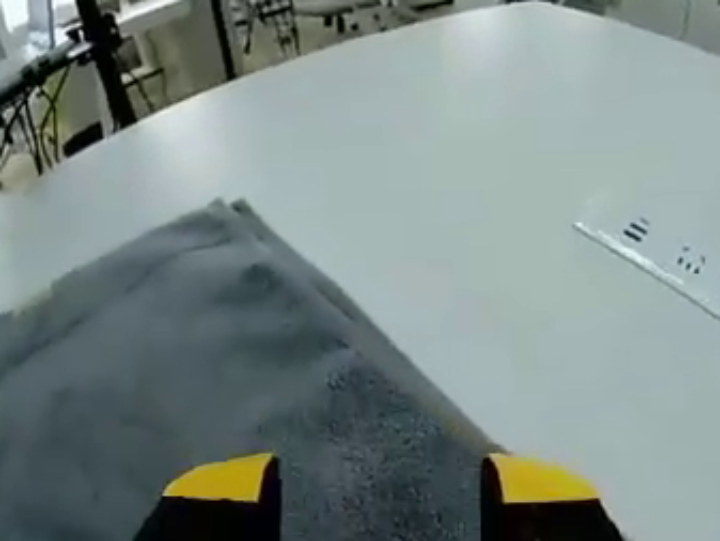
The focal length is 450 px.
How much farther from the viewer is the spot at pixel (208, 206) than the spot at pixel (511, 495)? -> Seen from the camera, the spot at pixel (208, 206) lies further off than the spot at pixel (511, 495) by about 9.2 inches.
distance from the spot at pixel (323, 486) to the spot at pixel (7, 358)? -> Going straight from the spot at pixel (323, 486) to the spot at pixel (7, 358) covers 9.2 inches.
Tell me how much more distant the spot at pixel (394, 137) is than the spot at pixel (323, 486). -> The depth gap between the spot at pixel (323, 486) and the farther spot at pixel (394, 137) is 7.7 inches.
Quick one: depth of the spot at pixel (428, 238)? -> In this image, the depth of the spot at pixel (428, 238) is roughly 10.5 inches.
